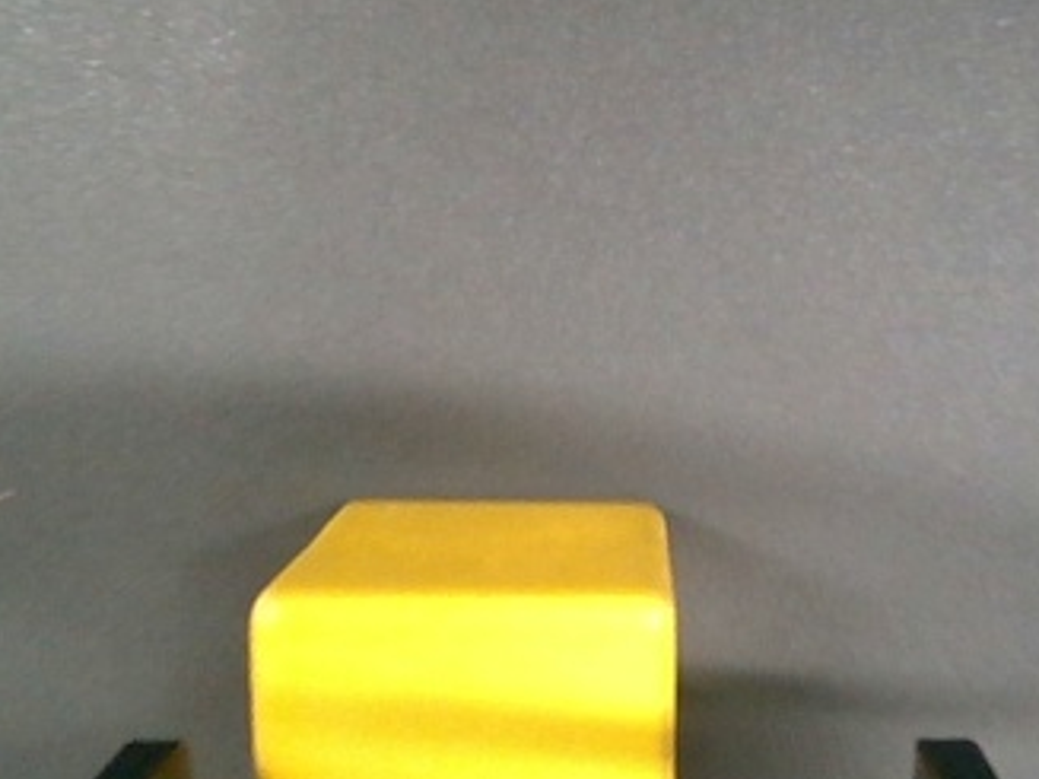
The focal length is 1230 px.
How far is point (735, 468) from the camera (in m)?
0.191
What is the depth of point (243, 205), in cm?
18.7
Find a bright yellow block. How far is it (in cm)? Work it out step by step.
Position in the image: (462, 659)
Edge pixels: (255, 744), (672, 744)
Size in pixels = 672 − 255 = 417 px
True size ≈ 4.7 cm
Depth = focal length × true size ÷ size in pixels = 1230 × 4.7 ÷ 417 = 13.9 cm
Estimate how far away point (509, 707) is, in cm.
13.9
